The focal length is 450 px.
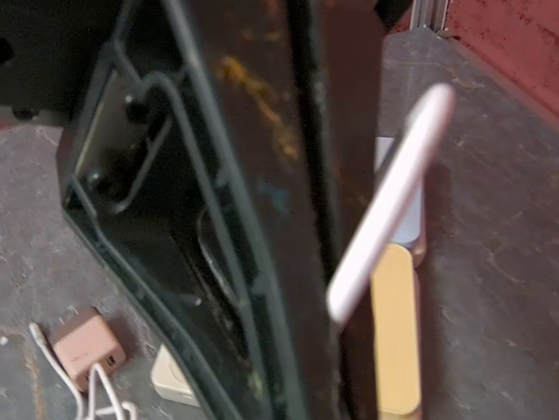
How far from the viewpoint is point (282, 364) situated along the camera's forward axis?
0.204 ft

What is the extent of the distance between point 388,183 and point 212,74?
28mm

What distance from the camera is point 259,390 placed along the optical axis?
0.07m

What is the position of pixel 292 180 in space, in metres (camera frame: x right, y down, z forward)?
(0.001, -0.004, 0.066)

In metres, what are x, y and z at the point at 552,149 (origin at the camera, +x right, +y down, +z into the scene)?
(0.261, -0.054, 0.485)

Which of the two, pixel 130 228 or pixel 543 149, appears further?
pixel 543 149

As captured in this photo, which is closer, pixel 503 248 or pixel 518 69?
pixel 503 248

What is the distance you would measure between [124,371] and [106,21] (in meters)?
0.31

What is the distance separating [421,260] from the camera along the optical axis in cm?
39.6

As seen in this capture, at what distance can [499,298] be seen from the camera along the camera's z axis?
36.9cm

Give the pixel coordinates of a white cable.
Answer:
[391, 200]

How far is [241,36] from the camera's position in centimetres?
6.6

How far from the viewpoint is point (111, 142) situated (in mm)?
87

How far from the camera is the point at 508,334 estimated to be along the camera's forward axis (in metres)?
0.35

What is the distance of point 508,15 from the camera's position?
58.9 cm

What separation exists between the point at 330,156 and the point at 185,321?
3.7cm

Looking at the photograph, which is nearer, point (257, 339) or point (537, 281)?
point (257, 339)
